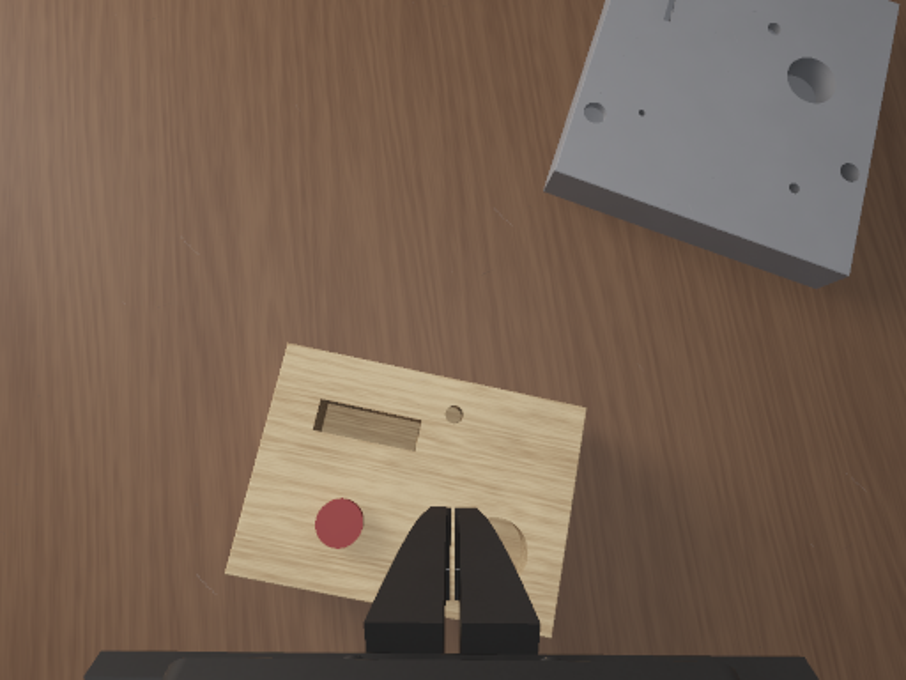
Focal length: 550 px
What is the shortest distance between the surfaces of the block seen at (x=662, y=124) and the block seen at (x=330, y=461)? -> 13cm
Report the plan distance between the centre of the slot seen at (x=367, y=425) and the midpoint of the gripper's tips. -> 4cm
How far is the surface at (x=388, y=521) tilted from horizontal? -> 0 deg
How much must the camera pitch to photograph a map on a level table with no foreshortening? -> 12 deg
